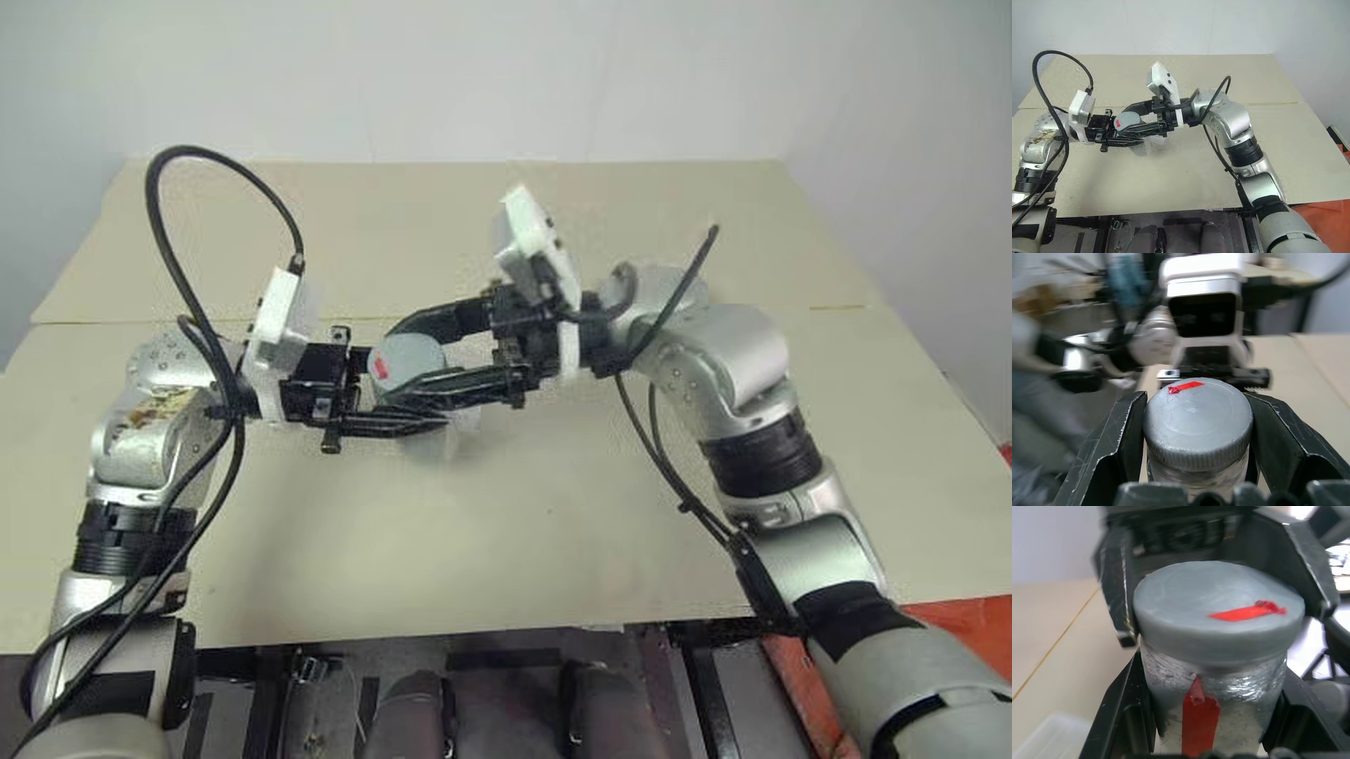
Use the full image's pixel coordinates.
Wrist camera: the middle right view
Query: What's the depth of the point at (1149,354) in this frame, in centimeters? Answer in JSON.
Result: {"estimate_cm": 25}
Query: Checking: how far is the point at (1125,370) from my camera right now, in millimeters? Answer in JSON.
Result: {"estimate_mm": 286}
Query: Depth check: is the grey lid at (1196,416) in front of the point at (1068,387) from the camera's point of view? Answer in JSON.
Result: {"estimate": true}
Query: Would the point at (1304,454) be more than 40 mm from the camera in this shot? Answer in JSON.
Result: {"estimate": true}
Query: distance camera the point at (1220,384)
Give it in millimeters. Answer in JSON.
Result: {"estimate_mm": 100}
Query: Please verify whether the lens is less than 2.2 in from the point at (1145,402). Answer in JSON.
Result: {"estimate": false}
